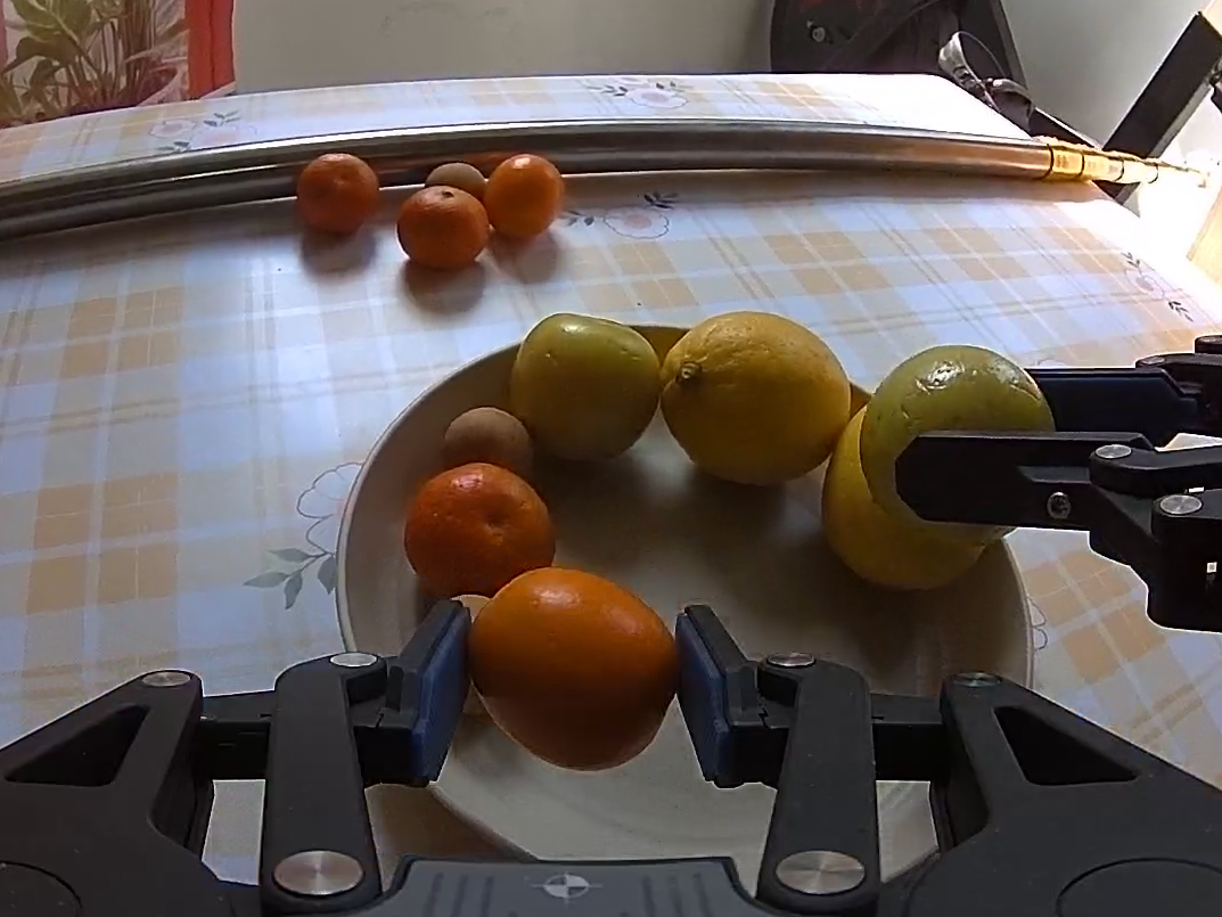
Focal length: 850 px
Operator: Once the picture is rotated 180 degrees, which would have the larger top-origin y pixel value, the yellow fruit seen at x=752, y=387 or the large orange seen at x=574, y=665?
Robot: the yellow fruit
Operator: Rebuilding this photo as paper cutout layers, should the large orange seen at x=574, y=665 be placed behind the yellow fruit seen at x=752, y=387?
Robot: no
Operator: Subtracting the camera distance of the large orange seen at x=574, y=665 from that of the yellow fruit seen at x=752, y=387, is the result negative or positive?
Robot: positive
